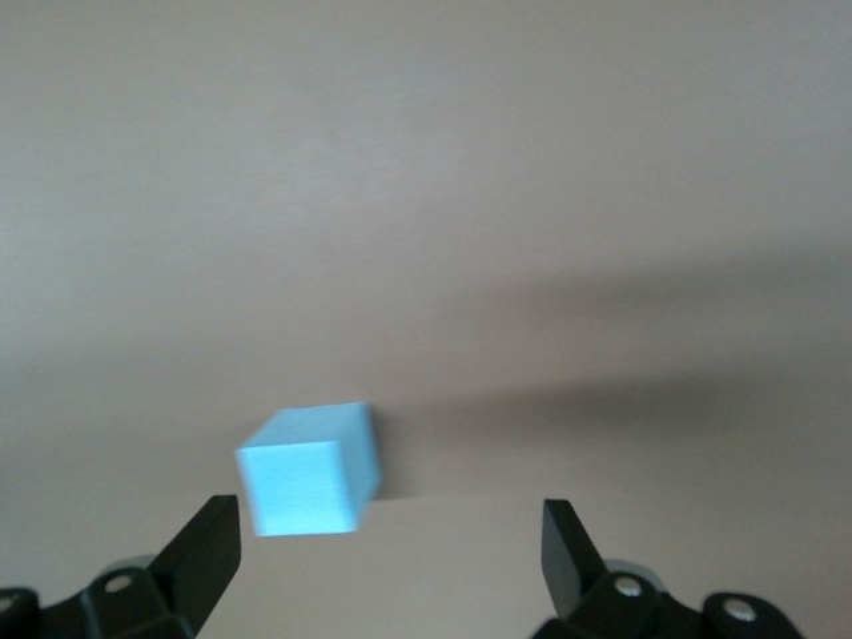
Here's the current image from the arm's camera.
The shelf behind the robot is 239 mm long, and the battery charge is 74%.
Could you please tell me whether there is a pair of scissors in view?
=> No, there isn't.
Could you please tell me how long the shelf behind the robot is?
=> 239 mm
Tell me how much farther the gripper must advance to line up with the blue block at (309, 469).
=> 12.3 cm
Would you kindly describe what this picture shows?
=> A light blue block sits on a plain greyish surface, with the black fingers of a gripper reaching in from the bottom corners and soft shadows stretching to the right.
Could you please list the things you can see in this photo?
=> A light blue block and two black gripper fingers
